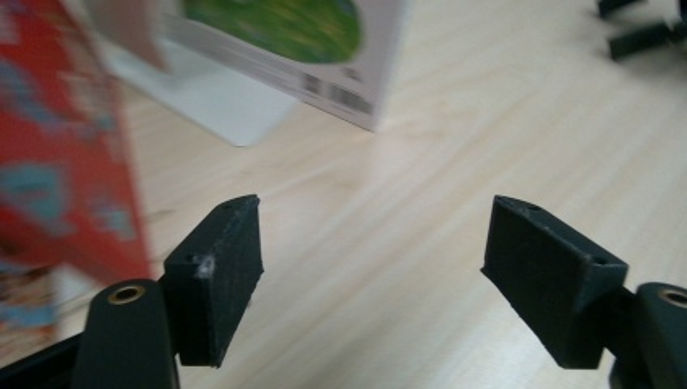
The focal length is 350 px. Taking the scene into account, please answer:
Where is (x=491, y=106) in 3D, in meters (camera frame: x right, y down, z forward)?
(0.116, -0.069, 0.275)

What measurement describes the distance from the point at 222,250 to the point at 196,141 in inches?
6.74

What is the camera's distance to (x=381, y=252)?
192mm

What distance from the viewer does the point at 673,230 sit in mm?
221

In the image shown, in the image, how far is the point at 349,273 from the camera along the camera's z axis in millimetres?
183

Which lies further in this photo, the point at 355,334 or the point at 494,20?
the point at 494,20

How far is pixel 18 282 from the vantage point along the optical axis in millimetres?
147

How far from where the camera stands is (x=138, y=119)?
22.7cm

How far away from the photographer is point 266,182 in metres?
0.21

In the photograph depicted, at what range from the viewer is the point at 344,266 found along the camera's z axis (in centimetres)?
18.5

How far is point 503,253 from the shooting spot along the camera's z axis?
9.1cm

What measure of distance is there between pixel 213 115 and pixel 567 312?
0.740 feet

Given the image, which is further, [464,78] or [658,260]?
[464,78]

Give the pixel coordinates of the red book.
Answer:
[64, 146]

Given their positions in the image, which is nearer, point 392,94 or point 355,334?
point 355,334

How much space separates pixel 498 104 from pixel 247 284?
256 mm

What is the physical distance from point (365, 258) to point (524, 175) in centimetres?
12.8

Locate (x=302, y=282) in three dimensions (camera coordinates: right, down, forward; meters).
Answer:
(-0.021, 0.044, 0.178)
